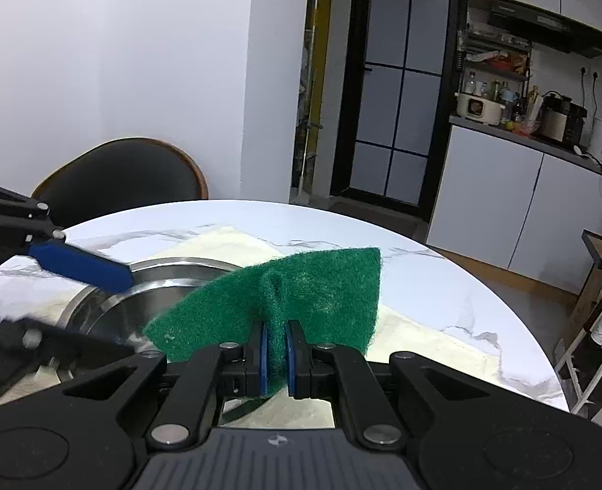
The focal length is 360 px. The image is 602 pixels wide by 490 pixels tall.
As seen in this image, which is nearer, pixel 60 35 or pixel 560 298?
pixel 60 35

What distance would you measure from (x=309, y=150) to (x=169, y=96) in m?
1.681

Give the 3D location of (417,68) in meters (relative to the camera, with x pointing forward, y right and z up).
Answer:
(1.999, 0.747, 1.104)

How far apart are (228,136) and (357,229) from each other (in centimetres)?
34.1

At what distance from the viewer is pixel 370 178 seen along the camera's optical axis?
243.0 centimetres

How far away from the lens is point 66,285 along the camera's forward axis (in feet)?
0.915

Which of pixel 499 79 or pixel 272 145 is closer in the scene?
pixel 272 145

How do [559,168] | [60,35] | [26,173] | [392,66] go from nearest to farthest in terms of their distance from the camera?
1. [60,35]
2. [26,173]
3. [559,168]
4. [392,66]

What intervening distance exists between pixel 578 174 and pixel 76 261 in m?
1.972

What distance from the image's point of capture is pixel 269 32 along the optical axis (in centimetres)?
61.6

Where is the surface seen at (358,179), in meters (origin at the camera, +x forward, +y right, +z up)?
(2.465, 0.399, 0.455)

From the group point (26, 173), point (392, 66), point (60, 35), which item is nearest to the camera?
point (60, 35)

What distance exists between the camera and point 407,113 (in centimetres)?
214.8

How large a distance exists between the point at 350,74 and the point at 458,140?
920 mm

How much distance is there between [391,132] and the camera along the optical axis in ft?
7.340

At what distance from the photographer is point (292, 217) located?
18.08 inches

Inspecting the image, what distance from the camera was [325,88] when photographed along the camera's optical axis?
2202mm

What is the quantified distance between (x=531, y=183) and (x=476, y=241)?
0.440 m

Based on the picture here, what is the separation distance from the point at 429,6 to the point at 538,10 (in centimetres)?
74.2

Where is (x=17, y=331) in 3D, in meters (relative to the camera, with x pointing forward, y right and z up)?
(0.094, -0.098, -0.030)

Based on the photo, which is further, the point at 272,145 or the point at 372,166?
the point at 372,166

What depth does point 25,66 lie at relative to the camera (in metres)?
0.564

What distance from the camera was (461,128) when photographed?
5.110ft
